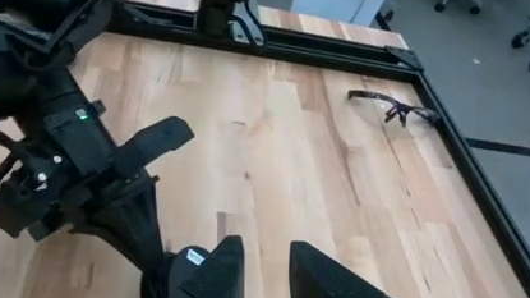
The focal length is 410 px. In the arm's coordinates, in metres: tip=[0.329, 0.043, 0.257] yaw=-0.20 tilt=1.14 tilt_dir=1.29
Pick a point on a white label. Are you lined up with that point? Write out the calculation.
White label: at (192, 252)
Going straight down, the gripper lands: below the picture
Offset right in the picture ≈ -0.006 m
Offset up in the picture ≈ 0.162 m
Picture right, in the arm's axes = (cos(yaw), sin(yaw)) = (cos(-0.20), sin(-0.20)) = (0.980, -0.199)
Picture up, in the arm's axes = (-sin(yaw), cos(yaw)) = (0.199, 0.980)
Move = offset right · picture right + offset up · picture up = -0.006 · (0.980, -0.199) + 0.162 · (0.199, 0.980) = (0.026, 0.160) m
Target = tip + move = (0.329, 0.043) + (0.026, 0.160) = (0.355, 0.203) m
Distance to move = √(0.026² + 0.160²) = 0.162 m
Lined up (within 0.02 m)? 0.162 ≥ 0.02, so no
